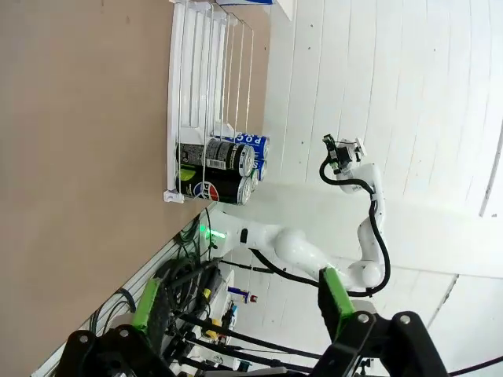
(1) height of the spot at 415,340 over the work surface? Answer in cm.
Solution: Around 32.7 cm.
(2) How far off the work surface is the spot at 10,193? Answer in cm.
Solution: Around 0.0 cm.
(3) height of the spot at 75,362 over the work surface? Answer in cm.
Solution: Around 21.1 cm.
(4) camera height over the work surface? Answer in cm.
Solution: Around 27.8 cm.
